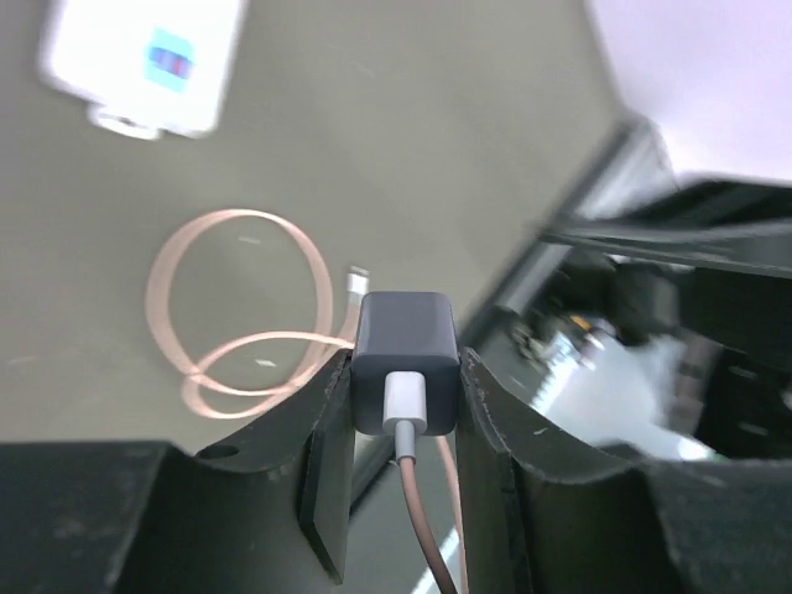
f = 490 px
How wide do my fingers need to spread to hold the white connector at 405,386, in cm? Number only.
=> 1.1
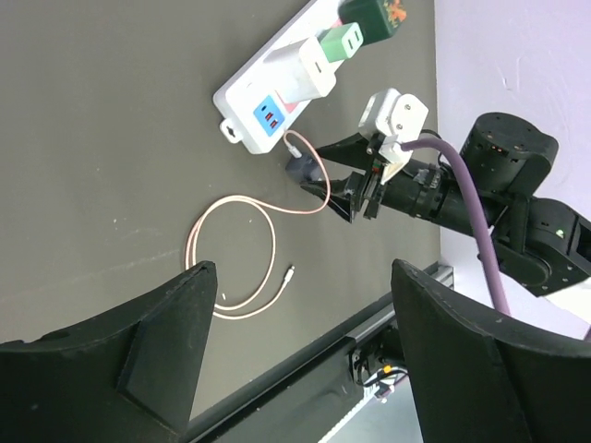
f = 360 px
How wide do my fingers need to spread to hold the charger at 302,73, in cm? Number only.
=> 6.4
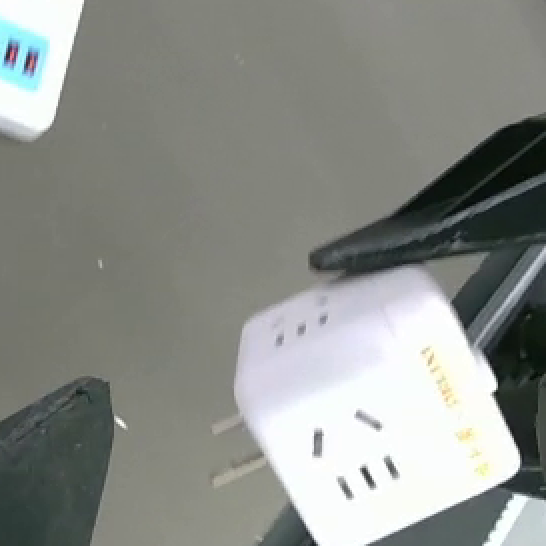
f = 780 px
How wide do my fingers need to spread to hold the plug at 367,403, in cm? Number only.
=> 5.6
